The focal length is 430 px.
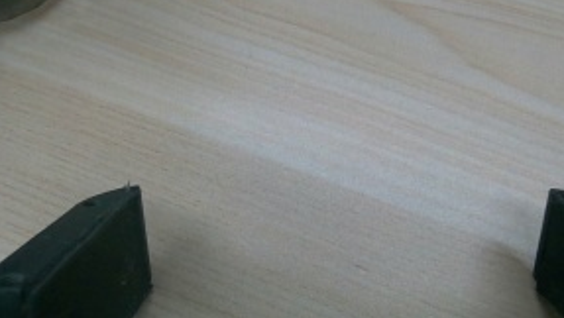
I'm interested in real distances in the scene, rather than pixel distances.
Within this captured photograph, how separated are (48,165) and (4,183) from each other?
0.037ft

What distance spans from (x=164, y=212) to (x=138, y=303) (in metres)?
0.026

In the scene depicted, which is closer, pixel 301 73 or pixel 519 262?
pixel 519 262

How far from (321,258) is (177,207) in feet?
0.126

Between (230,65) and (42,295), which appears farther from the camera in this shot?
(230,65)

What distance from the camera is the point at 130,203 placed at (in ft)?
0.256

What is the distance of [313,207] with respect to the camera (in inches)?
4.22

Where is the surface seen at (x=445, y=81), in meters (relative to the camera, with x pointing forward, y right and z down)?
(0.125, 0.049, -0.023)

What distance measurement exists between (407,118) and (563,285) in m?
0.058

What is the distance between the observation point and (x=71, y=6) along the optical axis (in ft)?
0.485

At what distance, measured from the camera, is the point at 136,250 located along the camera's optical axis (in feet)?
0.262

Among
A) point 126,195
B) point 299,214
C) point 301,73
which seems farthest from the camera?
point 301,73

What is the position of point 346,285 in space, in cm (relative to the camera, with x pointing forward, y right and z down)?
(9.7, 1.5, 2.9)

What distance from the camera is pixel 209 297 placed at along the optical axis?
9.7 cm

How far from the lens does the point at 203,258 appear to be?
102 mm

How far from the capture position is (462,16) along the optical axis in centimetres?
13.9

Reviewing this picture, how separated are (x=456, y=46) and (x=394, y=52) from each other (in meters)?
0.020

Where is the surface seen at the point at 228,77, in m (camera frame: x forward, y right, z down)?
(0.130, -0.016, -0.024)

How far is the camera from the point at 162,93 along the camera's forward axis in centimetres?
12.8

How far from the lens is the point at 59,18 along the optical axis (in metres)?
0.145

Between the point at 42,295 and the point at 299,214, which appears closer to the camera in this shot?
the point at 42,295

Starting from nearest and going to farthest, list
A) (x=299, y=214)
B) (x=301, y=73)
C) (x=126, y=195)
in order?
1. (x=126, y=195)
2. (x=299, y=214)
3. (x=301, y=73)

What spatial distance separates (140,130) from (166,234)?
0.033 metres
